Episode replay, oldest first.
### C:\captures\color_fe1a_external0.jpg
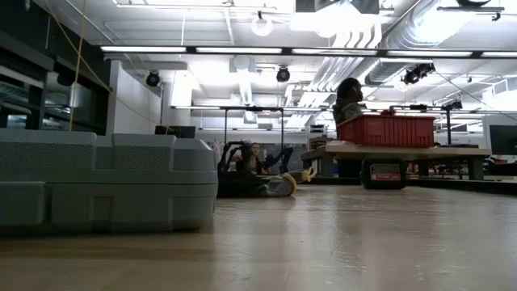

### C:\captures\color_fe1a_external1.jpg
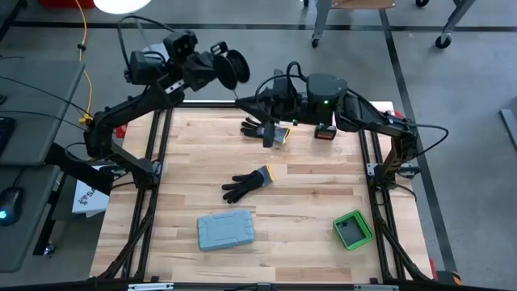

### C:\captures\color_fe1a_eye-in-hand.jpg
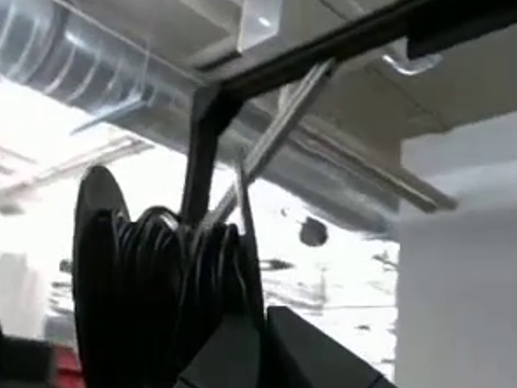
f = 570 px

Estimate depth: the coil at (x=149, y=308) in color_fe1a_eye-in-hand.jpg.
Maybe 0.1 m.
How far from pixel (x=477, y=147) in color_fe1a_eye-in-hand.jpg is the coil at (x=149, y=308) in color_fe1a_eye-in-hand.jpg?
The distance is about 4.0 m.
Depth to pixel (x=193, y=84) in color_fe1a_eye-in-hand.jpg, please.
Approximately 3.1 m.
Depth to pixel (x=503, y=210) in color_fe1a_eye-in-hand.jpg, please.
Approximately 3.6 m.
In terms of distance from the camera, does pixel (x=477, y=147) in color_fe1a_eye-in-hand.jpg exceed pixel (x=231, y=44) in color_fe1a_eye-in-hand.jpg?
Yes.
